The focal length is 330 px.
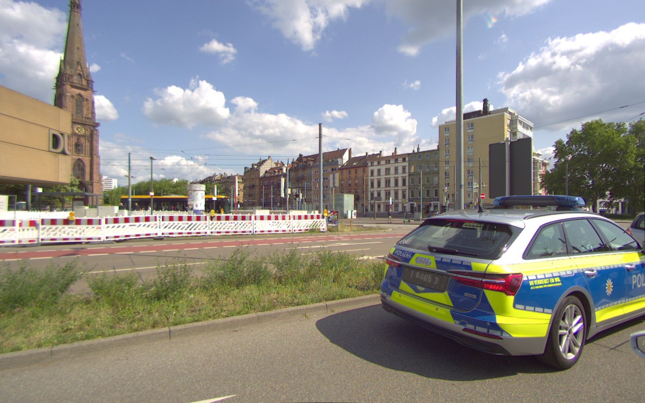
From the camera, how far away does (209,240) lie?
13.6 meters

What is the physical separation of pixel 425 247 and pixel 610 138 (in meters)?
79.9

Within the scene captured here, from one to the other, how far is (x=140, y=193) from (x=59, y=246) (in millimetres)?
27841

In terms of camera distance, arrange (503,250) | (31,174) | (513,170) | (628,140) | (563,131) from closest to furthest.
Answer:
1. (503,250)
2. (513,170)
3. (31,174)
4. (628,140)
5. (563,131)

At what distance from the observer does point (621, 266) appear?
13.0 ft

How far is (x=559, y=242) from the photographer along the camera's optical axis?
13.7 ft

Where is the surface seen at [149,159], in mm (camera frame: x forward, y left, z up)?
(22561, 11951, 2904)

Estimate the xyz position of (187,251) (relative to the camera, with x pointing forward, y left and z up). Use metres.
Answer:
(10.98, 4.55, -1.50)

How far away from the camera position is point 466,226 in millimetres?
3483

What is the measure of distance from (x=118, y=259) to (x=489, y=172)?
11.0m

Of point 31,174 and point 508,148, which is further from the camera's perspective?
point 31,174

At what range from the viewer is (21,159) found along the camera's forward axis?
18993 mm

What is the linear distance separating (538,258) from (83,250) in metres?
12.8

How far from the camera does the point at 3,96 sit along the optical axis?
706 inches

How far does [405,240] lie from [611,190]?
95649 mm

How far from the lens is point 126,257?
31.0ft

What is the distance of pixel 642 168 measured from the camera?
70277 mm

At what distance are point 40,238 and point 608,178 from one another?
4055 inches

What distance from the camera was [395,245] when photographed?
353 cm

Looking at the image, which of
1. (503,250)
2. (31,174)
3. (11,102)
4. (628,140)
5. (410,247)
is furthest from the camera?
(628,140)

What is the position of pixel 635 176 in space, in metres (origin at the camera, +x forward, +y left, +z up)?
(67.03, -62.82, 5.39)

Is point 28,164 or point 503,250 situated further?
point 28,164

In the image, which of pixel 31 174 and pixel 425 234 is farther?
pixel 31 174
